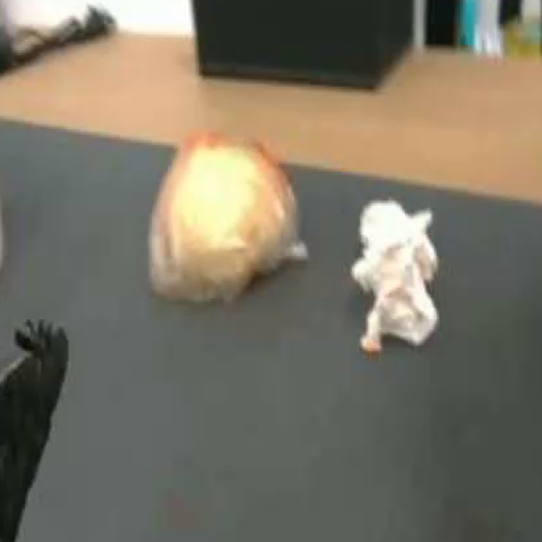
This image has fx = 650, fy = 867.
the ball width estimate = 86 millimeters
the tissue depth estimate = 319 millimeters
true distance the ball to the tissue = 104 millimeters
